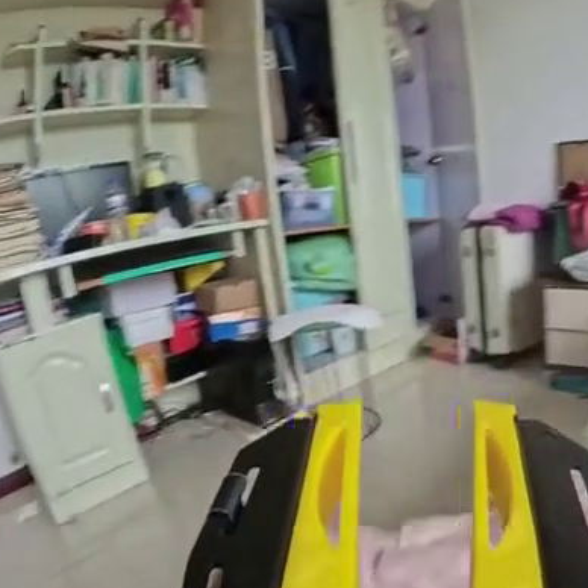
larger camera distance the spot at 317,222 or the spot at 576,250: the spot at 317,222
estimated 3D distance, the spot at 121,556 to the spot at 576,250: 3.0 metres
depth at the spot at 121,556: 1.6 metres
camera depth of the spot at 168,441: 2.7 metres
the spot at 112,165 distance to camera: 2.7 metres
